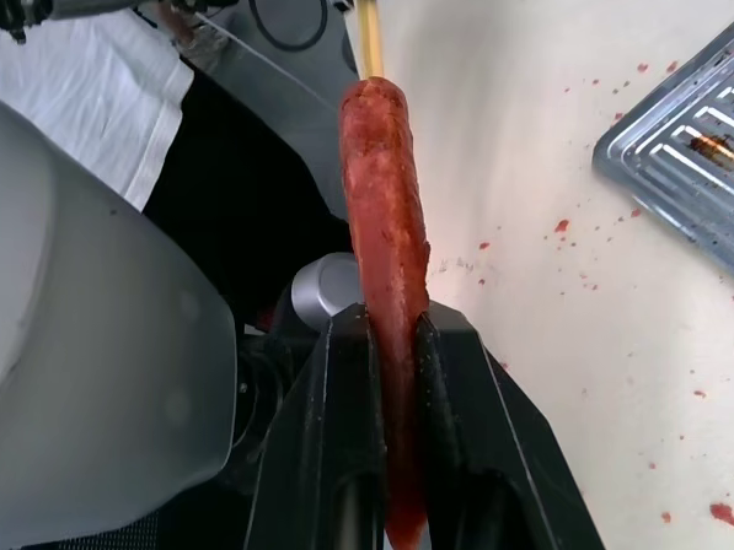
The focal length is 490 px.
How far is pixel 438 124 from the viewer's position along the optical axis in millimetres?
322

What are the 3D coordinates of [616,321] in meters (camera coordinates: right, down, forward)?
(0.113, 0.021, 0.217)

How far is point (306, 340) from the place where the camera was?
43.1 cm

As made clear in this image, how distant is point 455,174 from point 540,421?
25.2 cm

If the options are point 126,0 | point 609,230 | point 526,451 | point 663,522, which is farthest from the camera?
point 126,0

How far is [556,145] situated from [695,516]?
18.4 cm

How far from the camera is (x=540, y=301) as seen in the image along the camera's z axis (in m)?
0.242

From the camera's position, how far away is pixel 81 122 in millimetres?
495

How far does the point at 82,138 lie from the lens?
0.495 meters

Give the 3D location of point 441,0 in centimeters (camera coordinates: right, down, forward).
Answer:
(5.7, -20.7, 36.1)

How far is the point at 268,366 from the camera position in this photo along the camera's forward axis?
1.269 feet

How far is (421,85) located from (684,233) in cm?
20.7

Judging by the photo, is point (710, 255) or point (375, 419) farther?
point (710, 255)

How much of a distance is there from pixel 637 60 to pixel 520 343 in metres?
0.161

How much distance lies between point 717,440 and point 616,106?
16.6 cm

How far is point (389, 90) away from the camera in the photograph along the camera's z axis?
0.098m

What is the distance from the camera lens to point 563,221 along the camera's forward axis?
247mm

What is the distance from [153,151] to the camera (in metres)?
0.536

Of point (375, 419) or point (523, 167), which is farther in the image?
point (523, 167)

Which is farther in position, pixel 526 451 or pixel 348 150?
pixel 348 150

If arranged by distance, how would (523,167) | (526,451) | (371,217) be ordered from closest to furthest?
(526,451), (371,217), (523,167)

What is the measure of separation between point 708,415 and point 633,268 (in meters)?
0.068

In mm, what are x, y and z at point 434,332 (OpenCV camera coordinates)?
(11, 9, 77)
